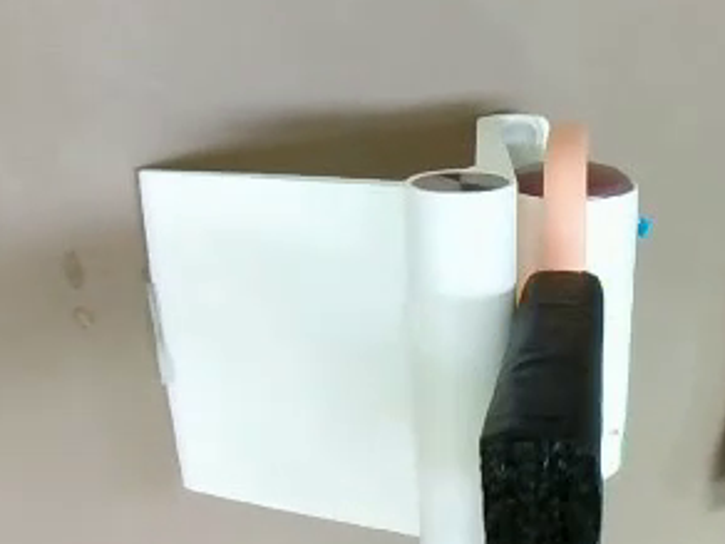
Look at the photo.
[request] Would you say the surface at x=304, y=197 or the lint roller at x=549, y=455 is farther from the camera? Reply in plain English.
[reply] The surface at x=304, y=197 is more distant.
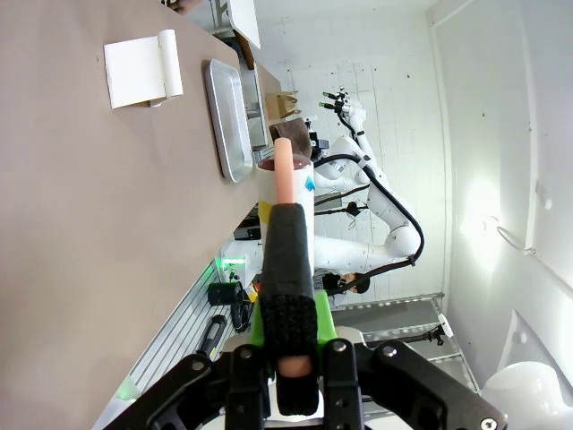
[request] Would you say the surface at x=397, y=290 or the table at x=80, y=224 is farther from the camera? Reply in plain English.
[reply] The surface at x=397, y=290 is more distant.
